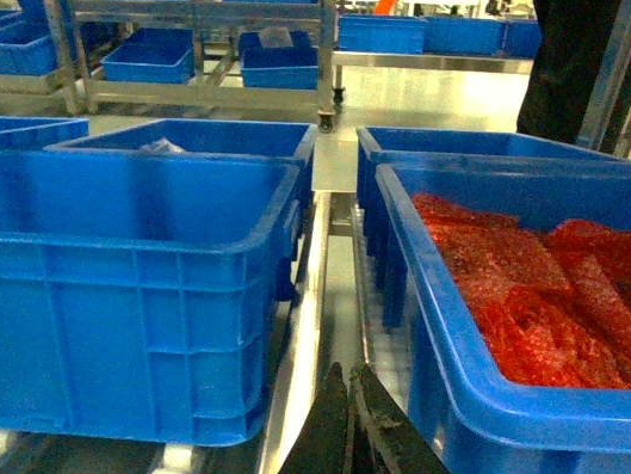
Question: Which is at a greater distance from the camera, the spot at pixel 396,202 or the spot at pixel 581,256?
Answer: The spot at pixel 581,256.

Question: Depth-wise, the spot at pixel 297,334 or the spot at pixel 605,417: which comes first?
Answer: The spot at pixel 605,417.

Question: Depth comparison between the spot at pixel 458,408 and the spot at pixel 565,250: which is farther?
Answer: The spot at pixel 565,250.

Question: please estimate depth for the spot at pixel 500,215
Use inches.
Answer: Approx. 22.9 in.

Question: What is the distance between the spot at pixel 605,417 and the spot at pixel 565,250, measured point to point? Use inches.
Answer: Approx. 16.4 in.

